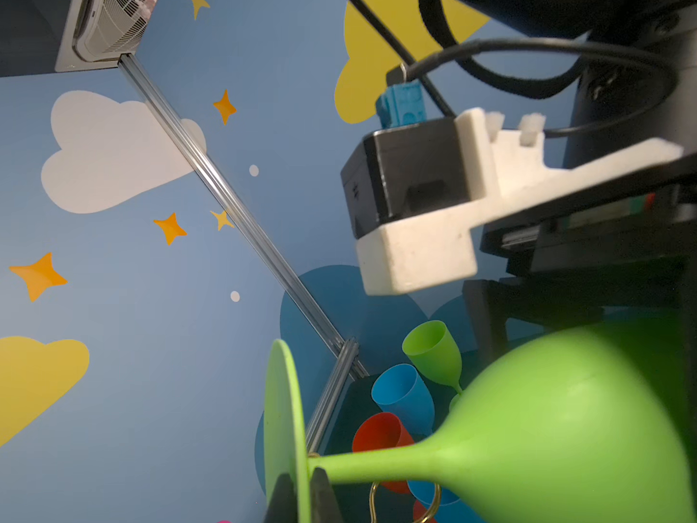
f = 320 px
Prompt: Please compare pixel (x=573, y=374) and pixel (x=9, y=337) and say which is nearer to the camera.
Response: pixel (x=573, y=374)

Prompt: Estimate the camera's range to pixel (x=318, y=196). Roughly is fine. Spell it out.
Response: seventy-four centimetres

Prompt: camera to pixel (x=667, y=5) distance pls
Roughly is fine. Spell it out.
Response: fourteen centimetres

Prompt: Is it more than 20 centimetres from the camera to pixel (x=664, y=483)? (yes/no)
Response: no

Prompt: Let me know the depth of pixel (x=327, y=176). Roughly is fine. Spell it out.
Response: seventy-two centimetres

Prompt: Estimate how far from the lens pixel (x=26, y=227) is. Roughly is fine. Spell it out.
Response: forty-four centimetres

